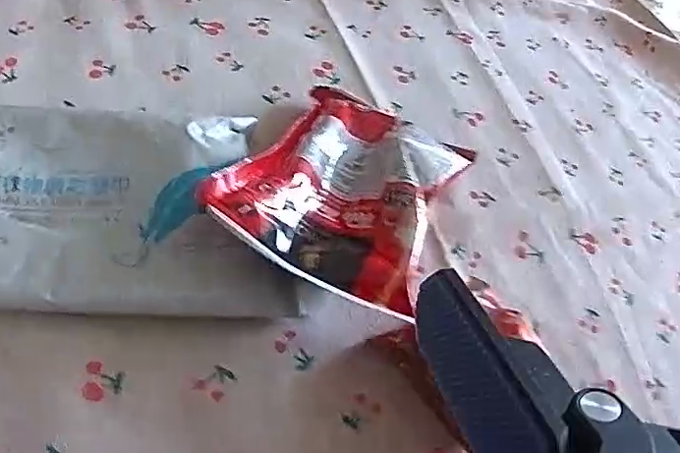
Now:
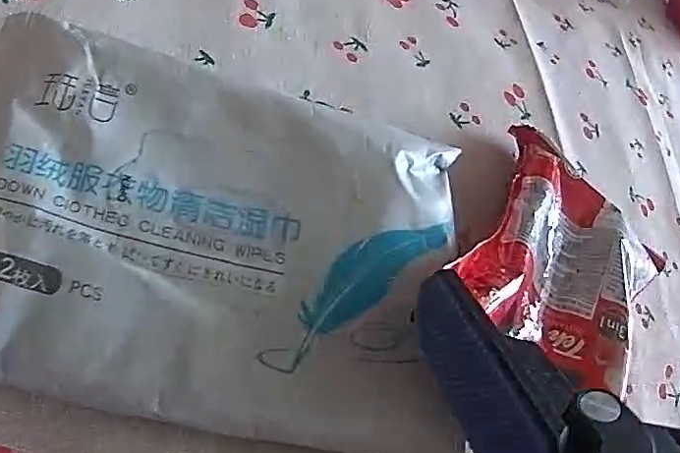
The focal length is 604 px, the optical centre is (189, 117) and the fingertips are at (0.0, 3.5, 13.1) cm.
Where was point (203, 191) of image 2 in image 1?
[65, 175]
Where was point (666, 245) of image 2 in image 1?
[502, 142]
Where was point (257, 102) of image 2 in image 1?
[94, 118]
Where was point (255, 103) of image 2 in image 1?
[92, 119]
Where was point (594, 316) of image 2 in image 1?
[381, 195]
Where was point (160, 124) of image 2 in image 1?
[32, 144]
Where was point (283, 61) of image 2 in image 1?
[123, 93]
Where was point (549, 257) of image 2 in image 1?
[332, 165]
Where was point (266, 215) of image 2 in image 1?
[107, 180]
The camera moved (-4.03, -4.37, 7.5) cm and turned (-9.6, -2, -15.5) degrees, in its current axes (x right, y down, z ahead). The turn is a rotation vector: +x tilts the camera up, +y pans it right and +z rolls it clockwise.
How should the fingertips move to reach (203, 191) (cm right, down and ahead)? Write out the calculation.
In image 1: (65, 175)
Lens distortion: small
Corrected for the turn = (65, 175) rotated by (9.6, 2, 15.5) degrees = (89, 42)
Parallax in y = 42 - 191 = -149 px
Pixels from centre = 42 - 117 = -75 px
Depth = (focal length * move down - pixels from centre * move ahead) / parallax = (604 * (-4.37) - (-75) * 7.5) / (-149) = (-2639.48 - (-562.5)) / (-149) = -2076.98 / (-149) = 13.9 cm
Right of the camera = (x - centre x) * depth / focal length = (203 - 189) * 13.9 / 604 = 0.3 cm
Down from the camera = (y - centre y) * depth / focal length = (191 - 117) * 13.9 / 604 = 1.7 cm
From the fingertips = (right, down, depth) - fingertips = (0.3, 1.7, 13.9) - (0.0, 3.5, 13.1) = (0.3, -1.8, 0.8) cm
Between the fingers? maybe
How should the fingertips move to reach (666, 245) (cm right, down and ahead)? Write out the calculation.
In image 1: (502, 142)
Lens distortion: too large to triangulate
Depth by eye ≈ 19.0 cm
Right of the camera ≈ 20.0 cm
Down from the camera ≈ 5.3 cm
From the fingertips = (right, down, depth) - fingertips = (20.0, 5.3, 19.0) - (0.0, 3.5, 13.1) = (20.0, 1.8, 5.9) cm
Between the fingers? no
